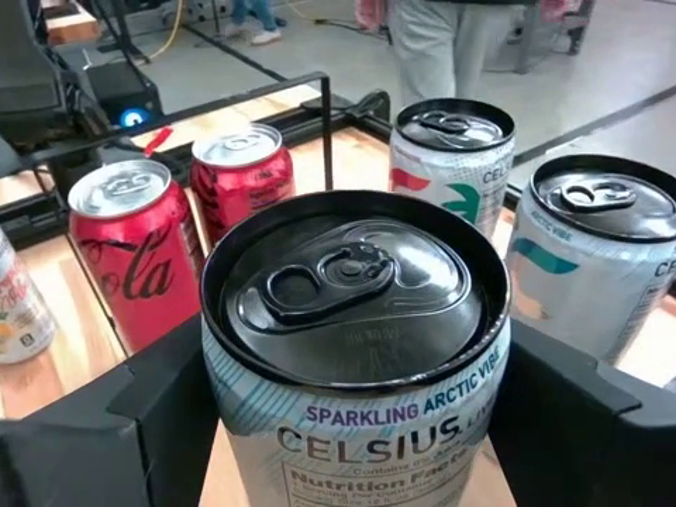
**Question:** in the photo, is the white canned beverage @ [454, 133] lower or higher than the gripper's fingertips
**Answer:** higher

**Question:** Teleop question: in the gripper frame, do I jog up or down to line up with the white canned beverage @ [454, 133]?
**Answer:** up

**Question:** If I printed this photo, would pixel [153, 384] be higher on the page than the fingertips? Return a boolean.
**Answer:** false

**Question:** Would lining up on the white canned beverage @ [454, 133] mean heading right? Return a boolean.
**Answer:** true

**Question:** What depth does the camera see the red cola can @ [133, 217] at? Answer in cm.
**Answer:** 23.1 cm

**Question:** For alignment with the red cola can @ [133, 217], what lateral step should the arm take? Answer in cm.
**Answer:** 10.2 cm left

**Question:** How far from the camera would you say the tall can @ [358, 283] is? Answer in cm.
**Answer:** 8.0 cm

